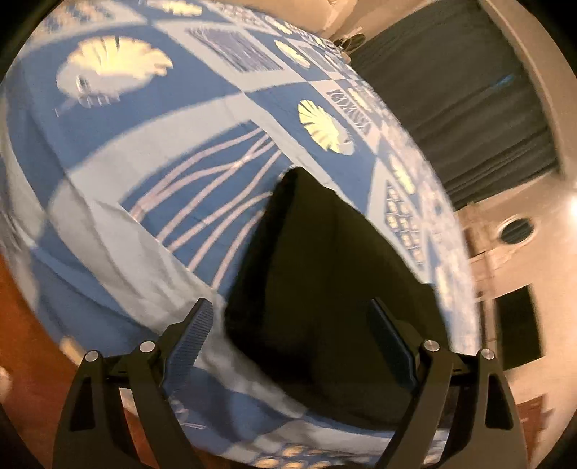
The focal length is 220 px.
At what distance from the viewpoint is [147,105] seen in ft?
0.410

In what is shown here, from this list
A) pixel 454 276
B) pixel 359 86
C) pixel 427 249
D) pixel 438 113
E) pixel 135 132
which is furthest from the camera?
pixel 438 113

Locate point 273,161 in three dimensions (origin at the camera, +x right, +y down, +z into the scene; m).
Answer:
(-0.015, -0.074, 0.197)

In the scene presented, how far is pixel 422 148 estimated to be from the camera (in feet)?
7.871

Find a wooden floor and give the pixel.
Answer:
(30, 355)

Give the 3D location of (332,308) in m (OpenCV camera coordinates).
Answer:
(0.027, 0.043, 0.135)

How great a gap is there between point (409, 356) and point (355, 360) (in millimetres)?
69

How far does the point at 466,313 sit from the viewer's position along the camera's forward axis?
62.9 centimetres

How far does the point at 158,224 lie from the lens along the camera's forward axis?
0.107 metres

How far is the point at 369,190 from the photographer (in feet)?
1.070

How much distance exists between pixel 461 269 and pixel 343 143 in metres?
0.889

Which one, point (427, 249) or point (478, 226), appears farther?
point (478, 226)

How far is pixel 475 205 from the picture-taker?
2.338 metres

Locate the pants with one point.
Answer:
(324, 271)

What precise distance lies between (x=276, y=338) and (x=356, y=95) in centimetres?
83.5

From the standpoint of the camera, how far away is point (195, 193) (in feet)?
0.430

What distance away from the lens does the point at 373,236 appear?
18.5 centimetres

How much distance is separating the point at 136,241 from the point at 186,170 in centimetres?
6.1

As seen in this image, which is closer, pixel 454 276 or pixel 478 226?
pixel 454 276
